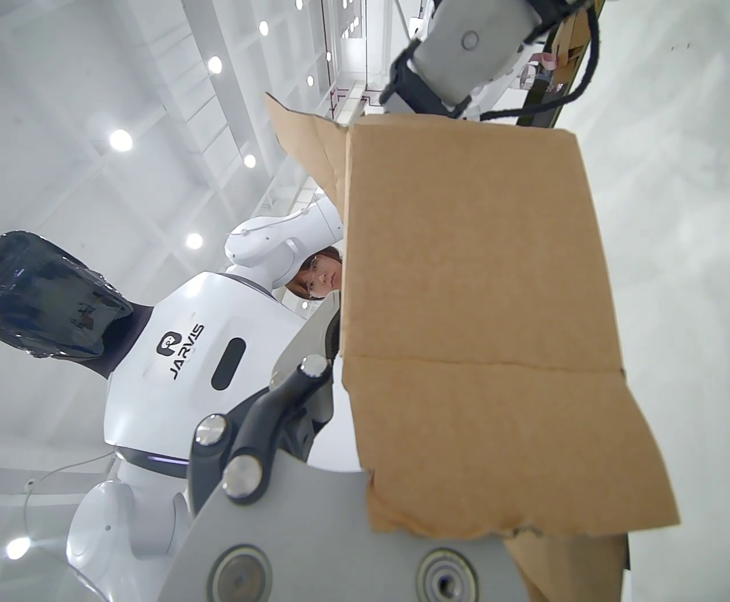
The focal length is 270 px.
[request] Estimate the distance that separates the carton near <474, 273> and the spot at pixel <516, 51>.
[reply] 5.4 in
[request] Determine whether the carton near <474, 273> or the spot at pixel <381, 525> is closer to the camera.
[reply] The spot at pixel <381, 525>
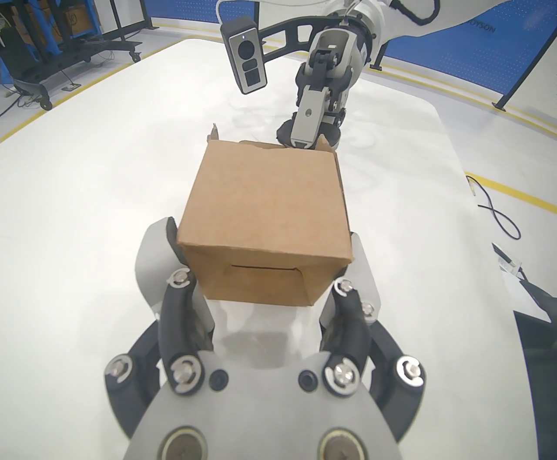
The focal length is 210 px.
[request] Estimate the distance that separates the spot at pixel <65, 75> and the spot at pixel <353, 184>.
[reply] 106.1 in
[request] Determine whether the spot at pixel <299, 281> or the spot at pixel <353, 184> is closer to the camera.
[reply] The spot at pixel <299, 281>
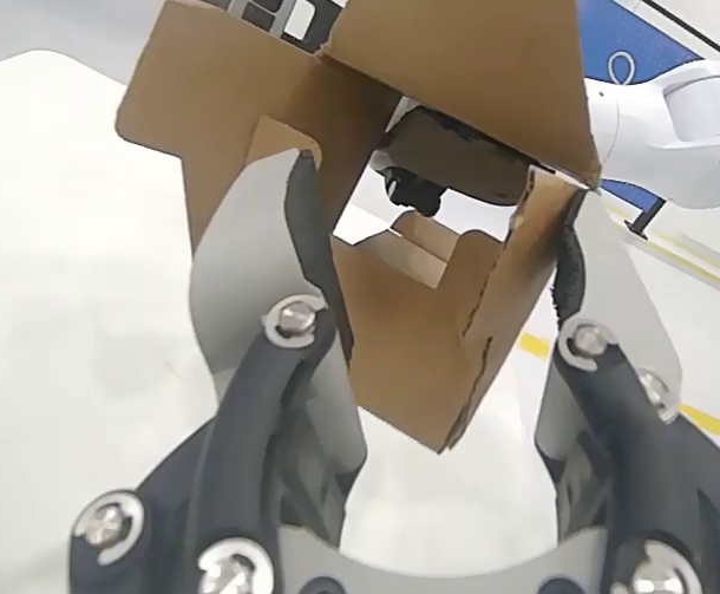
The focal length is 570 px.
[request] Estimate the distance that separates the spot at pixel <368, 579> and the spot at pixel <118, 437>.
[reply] 13.0 in
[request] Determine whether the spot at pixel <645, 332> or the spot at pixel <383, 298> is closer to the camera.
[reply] The spot at pixel <645, 332>
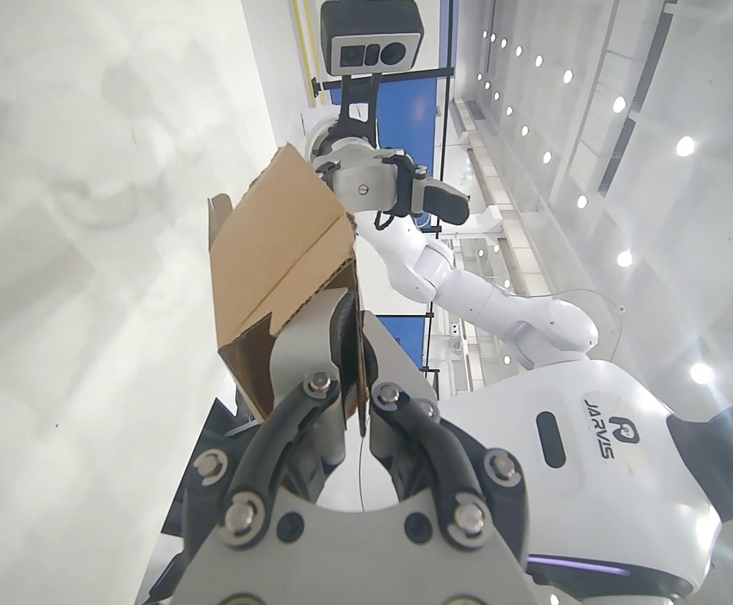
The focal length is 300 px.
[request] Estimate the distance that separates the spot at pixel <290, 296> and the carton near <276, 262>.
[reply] 0.7 in
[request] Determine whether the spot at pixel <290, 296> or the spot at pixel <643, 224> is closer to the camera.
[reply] The spot at pixel <290, 296>
